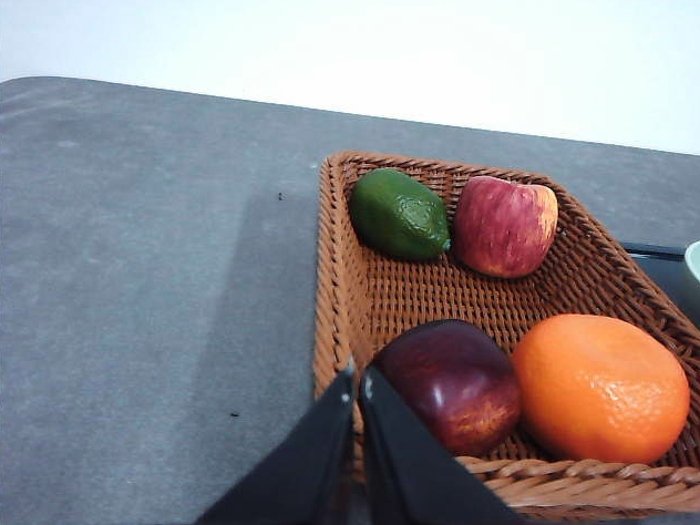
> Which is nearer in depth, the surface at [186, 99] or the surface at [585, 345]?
the surface at [585, 345]
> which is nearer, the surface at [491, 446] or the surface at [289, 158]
the surface at [491, 446]
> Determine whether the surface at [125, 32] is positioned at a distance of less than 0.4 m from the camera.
no
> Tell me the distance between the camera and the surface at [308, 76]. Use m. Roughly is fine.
0.67 m
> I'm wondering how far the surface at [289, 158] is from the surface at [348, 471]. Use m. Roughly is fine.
0.47 m
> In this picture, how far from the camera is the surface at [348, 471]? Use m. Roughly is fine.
0.10 m
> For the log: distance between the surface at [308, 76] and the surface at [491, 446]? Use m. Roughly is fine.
0.58 m
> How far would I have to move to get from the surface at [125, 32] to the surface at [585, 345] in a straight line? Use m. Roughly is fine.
0.65 m
